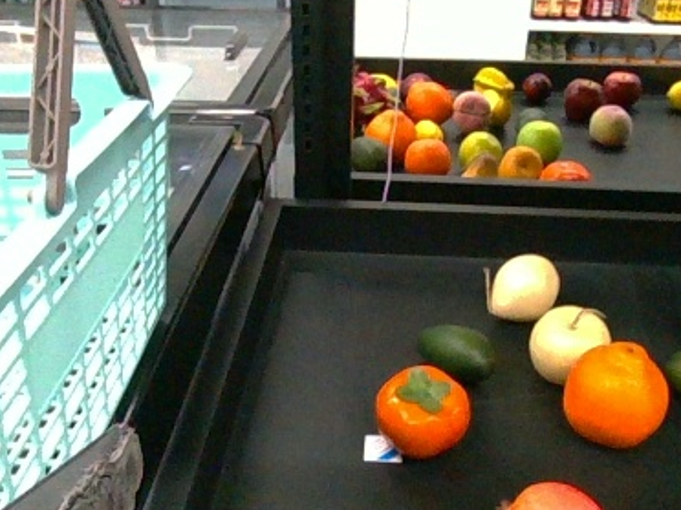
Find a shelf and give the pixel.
x=293, y=404
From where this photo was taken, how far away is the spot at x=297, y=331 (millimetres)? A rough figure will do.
861 mm.
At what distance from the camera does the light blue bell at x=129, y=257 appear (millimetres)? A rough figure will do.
I don't see a light blue bell.
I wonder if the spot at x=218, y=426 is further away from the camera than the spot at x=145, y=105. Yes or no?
Yes
